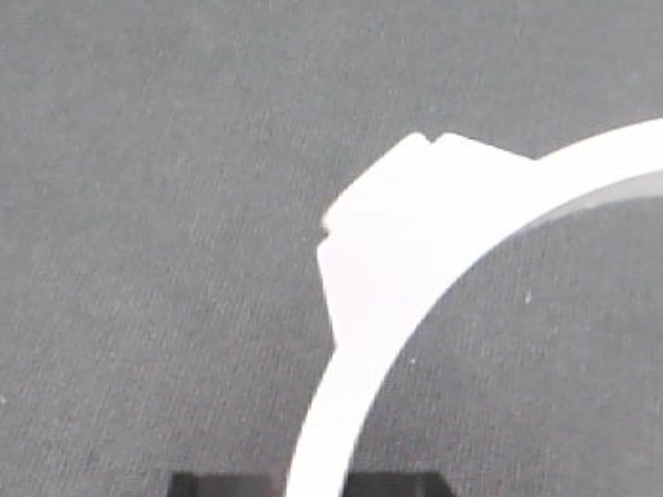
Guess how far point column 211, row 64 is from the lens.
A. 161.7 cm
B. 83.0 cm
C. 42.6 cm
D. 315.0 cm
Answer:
C. 42.6 cm
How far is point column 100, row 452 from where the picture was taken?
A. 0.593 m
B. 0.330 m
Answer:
B. 0.330 m
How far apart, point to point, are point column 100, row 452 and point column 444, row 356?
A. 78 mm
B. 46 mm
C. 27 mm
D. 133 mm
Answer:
D. 133 mm
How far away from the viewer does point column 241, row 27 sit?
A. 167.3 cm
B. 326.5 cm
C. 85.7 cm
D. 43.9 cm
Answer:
D. 43.9 cm
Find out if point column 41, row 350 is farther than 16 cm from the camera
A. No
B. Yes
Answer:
B. Yes
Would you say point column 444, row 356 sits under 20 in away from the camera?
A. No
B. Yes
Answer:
B. Yes
